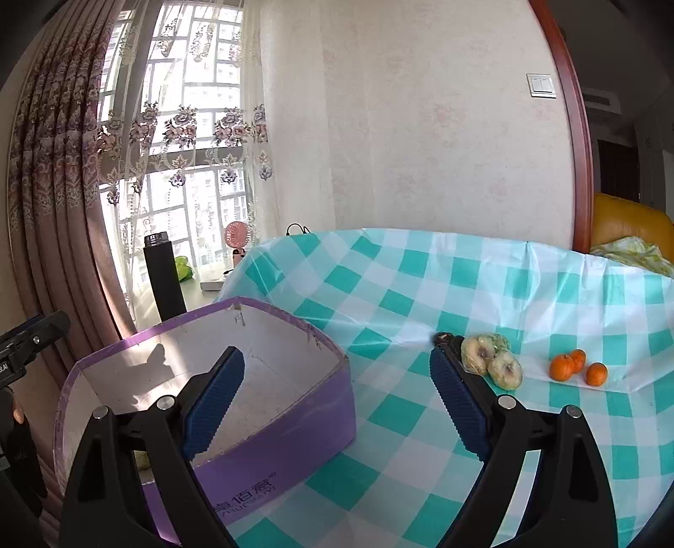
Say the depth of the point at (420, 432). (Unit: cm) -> Maybe 25.8 cm.
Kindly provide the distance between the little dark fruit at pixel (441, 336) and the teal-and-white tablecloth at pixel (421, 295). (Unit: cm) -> 11.0 cm or so.
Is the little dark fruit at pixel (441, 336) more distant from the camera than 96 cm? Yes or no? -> no
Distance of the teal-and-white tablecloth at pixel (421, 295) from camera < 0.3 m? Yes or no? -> no
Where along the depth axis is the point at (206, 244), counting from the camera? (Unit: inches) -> I'd say 42.7 in.
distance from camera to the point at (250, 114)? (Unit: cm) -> Somewhere near 93.3 cm.
